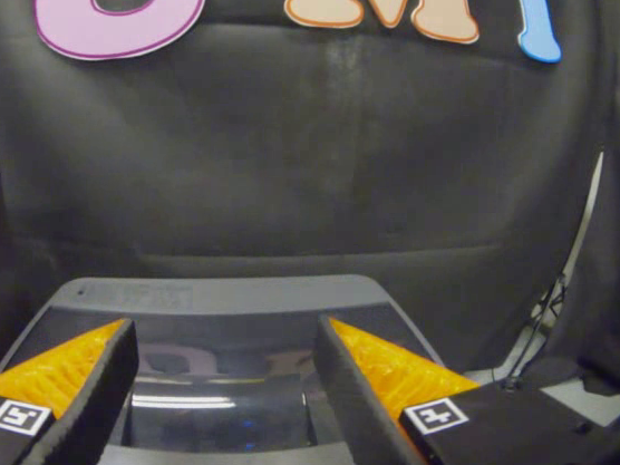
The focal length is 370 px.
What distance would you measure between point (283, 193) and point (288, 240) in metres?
0.081

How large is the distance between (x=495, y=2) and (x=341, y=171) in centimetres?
45.7

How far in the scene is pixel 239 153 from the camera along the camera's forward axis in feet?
1.521

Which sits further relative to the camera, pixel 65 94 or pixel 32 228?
pixel 32 228

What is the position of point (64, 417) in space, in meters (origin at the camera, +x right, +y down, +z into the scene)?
(-0.057, 0.058, 0.065)

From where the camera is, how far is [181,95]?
414mm

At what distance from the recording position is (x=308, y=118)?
464 mm

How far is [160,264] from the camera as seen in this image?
505 mm

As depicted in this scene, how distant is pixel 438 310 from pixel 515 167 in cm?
33.2

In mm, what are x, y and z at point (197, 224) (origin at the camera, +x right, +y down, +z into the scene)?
(-155, -11, 492)

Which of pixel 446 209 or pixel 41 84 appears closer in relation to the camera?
pixel 41 84

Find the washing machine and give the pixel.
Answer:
[229,436]

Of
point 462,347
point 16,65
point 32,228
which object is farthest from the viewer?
point 462,347

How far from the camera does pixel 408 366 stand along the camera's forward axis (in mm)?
117

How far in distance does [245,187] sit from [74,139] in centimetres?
25.4

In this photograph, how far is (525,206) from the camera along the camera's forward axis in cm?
62.7

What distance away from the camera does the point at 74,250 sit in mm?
469

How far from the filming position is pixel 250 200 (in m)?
0.494
